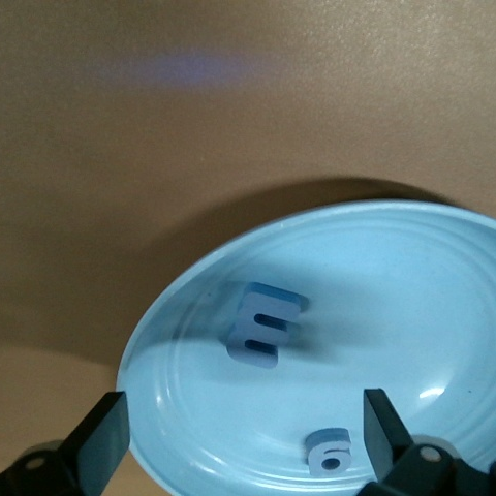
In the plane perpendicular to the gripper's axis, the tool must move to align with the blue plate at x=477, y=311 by 10 cm right and 3 cm up.
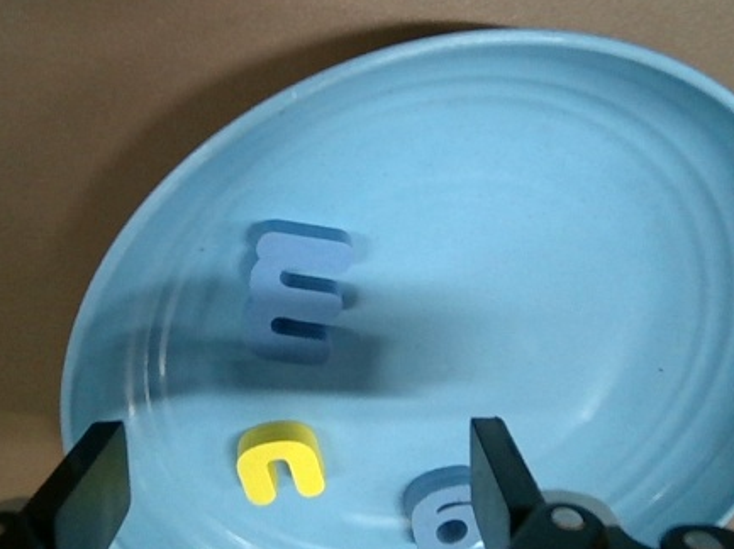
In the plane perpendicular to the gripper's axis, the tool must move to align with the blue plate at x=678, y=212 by 10 cm right and 5 cm up.
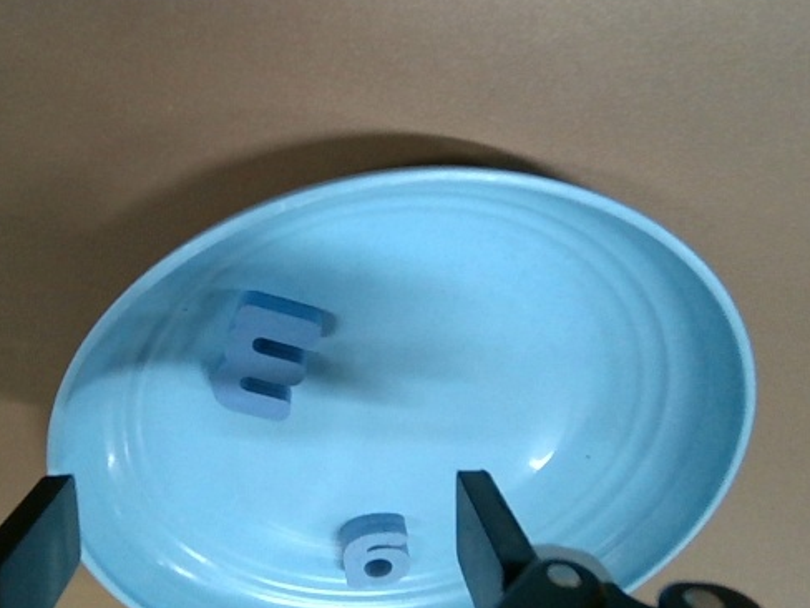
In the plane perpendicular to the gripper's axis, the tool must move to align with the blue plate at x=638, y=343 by 11 cm right and 3 cm up.
